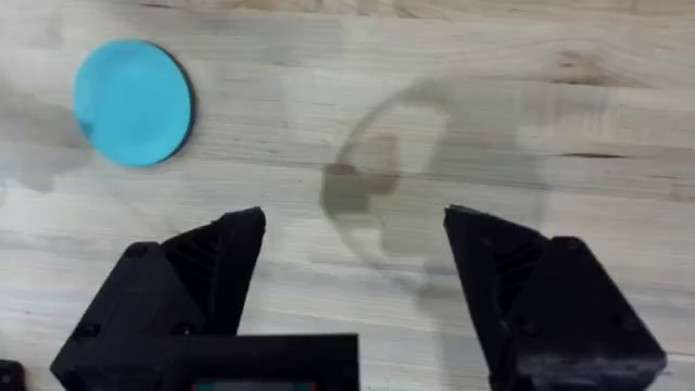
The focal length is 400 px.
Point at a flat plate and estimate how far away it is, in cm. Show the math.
Location: (133, 102)
Opposite edges: (134, 39), (134, 165)
Size in pixels = 165 - 39 = 126 px
True size ≈ 11.5 cm
Distance = focal length · true size / size in pixels = 400 · 11.5 / 126 = 36.5 cm
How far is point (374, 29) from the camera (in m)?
0.340
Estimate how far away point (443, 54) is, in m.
0.337
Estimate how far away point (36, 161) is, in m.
0.396
